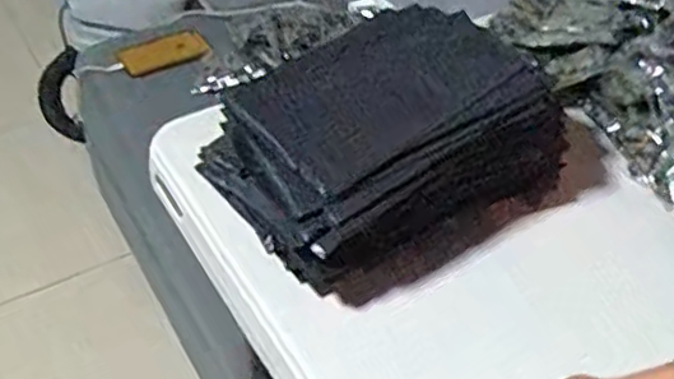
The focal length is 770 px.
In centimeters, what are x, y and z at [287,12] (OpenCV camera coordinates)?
(-8.8, -31.6, 136.9)

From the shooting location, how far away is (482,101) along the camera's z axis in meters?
0.57

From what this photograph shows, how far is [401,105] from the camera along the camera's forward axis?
1.880 ft

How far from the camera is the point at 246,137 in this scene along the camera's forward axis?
57.8cm

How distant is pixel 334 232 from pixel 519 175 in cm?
16.9

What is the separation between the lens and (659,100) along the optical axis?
25.21 inches

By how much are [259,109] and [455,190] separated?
16.1 centimetres

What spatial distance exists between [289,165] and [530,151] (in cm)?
18.9

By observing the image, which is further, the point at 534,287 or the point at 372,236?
the point at 534,287

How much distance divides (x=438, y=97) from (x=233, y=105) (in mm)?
157

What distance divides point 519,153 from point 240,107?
216 millimetres

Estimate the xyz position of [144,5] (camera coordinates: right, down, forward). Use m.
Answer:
(-0.442, -0.423, 1.785)

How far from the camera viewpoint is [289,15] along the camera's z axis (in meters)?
1.36

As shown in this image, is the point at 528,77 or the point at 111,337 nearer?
the point at 528,77

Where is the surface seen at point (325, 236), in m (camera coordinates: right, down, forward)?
(-0.007, 0.031, 0.517)

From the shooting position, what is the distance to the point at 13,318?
4.974 feet

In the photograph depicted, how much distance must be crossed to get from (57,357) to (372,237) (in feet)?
4.02

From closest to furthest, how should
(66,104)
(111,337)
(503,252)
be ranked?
(503,252) < (111,337) < (66,104)

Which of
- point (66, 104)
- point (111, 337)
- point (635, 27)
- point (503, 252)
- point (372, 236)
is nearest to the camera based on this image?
point (372, 236)

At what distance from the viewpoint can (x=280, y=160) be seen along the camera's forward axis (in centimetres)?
55.9

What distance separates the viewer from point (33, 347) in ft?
5.05

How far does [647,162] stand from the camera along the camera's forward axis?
0.64m

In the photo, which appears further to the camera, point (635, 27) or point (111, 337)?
point (111, 337)
